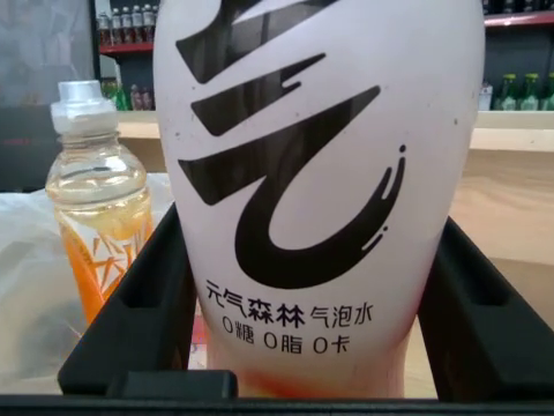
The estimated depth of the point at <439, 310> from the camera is 8.8cm.
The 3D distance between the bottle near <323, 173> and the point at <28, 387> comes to 33.3cm.
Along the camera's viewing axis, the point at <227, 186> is 6.8cm out.
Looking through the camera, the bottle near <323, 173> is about 6.4cm away.
